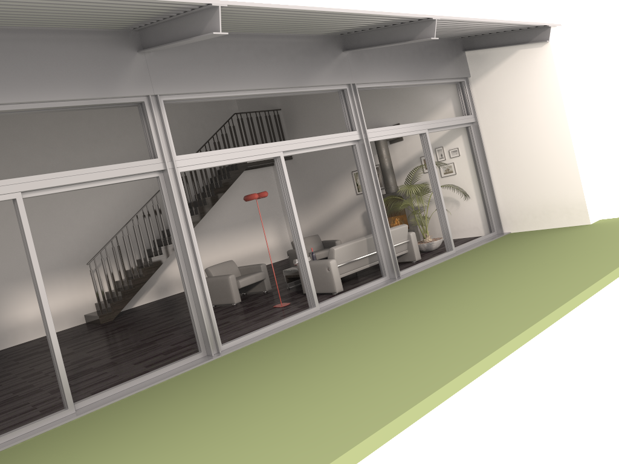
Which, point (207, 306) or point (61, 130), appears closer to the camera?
point (207, 306)

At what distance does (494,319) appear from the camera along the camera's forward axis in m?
5.06

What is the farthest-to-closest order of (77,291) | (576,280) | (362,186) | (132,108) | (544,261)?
(132,108), (77,291), (362,186), (544,261), (576,280)

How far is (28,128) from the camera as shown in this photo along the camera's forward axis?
1244 centimetres

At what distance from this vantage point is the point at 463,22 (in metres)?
7.67

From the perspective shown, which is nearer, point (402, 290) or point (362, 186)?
point (402, 290)

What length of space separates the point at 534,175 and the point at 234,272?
19.0ft

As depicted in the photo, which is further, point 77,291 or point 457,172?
point 77,291

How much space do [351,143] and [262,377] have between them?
424 cm

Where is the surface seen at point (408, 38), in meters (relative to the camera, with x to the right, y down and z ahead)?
(1.34, -2.33, 7.25)

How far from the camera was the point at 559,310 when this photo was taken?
195 inches

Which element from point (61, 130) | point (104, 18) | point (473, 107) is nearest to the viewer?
point (104, 18)

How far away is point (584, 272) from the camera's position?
6.03 m

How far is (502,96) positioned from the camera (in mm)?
9822

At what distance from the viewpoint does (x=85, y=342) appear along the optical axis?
361 inches

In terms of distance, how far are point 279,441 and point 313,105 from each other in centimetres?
1097

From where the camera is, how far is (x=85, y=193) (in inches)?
476

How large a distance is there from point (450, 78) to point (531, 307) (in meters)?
5.76

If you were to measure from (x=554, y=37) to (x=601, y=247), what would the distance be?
13.2 ft

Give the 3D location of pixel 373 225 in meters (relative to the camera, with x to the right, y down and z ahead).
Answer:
(0.99, 0.22, 8.26)

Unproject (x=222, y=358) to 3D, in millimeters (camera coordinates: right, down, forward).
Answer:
(-978, 1650, 5998)

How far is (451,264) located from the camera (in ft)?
27.7

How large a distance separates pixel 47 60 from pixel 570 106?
805cm
